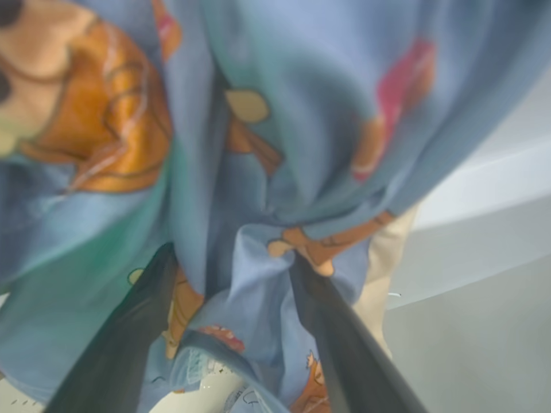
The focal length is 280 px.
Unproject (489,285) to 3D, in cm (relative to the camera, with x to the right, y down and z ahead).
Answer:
(34.8, 13.1, 48.6)

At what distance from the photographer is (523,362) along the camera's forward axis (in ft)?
1.397

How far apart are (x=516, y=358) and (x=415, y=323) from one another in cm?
17.2

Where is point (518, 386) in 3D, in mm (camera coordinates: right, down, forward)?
(340, 251, 402)

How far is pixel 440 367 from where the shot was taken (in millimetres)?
379

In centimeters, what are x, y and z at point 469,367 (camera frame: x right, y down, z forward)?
(26.4, 22.0, 39.4)

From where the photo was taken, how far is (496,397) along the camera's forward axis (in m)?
0.381

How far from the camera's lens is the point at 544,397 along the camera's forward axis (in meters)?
0.405

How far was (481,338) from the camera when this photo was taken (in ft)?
1.397

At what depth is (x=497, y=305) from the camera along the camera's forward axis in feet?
1.539

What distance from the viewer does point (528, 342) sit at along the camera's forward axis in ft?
1.474

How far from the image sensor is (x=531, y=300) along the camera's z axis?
0.499m

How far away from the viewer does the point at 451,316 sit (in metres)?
0.428
